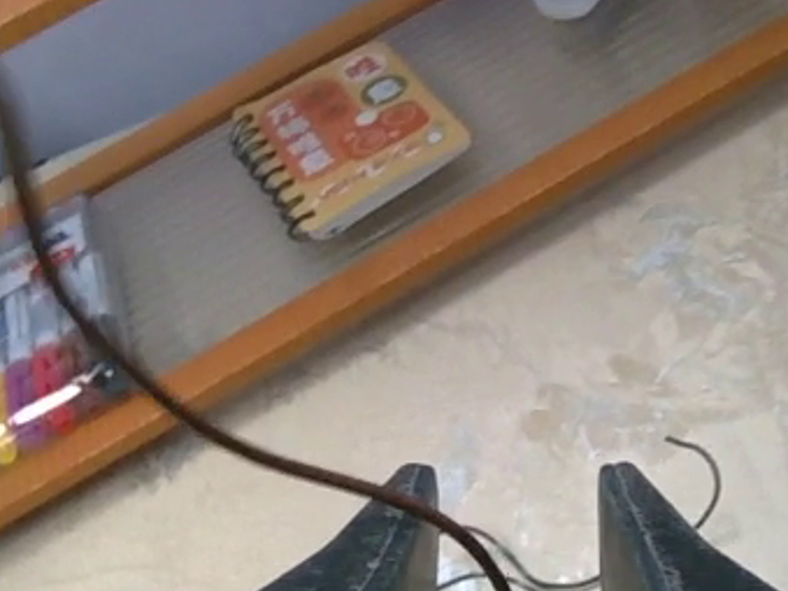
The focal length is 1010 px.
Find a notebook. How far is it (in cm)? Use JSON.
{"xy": [345, 138], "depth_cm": 43.8}
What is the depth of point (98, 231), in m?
0.458
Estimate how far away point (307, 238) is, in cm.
41.5
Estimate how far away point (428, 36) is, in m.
0.493
